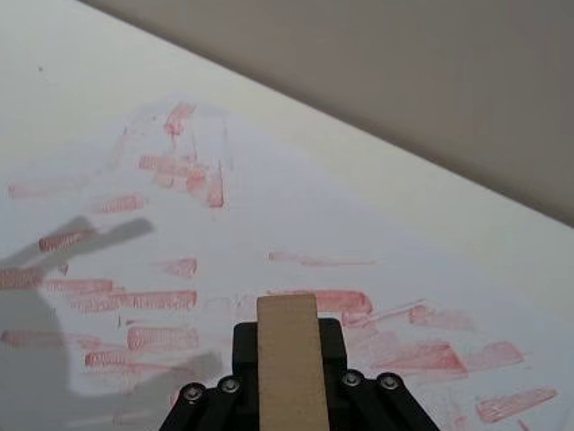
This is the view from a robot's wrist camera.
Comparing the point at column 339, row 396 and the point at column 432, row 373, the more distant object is the point at column 432, row 373.
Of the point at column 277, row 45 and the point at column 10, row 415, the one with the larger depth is the point at column 277, row 45.
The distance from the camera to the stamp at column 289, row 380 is 6 inches.
